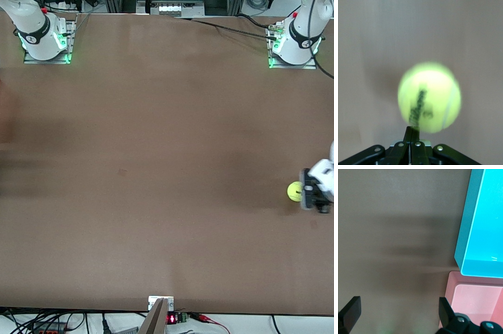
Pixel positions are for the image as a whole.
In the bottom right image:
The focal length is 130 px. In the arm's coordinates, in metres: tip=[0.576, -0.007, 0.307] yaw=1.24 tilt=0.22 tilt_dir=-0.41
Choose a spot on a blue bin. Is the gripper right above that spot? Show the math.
Blue bin: at (471, 230)
Where the gripper would land: (407, 239)
Offset right in the image: about 0.171 m
Offset up in the image: about 0.047 m
Image right, in the arm's axes = (cos(yaw), sin(yaw)) = (cos(1.24), sin(1.24)) = (0.325, 0.946)
Image up, in the arm's axes = (-sin(yaw), cos(yaw)) = (-0.946, 0.325)
Move = offset right * image right + offset up * image up = 0.171 * (0.325, 0.946) + 0.047 * (-0.946, 0.325) = (0.011, 0.177) m
Target = tip + move = (0.576, -0.007) + (0.011, 0.177) = (0.587, 0.170) m
Length of the move = sqrt(0.011^2 + 0.177^2) = 0.177 m
Lined up (within 0.02 m)? 0.177 >= 0.02, so no
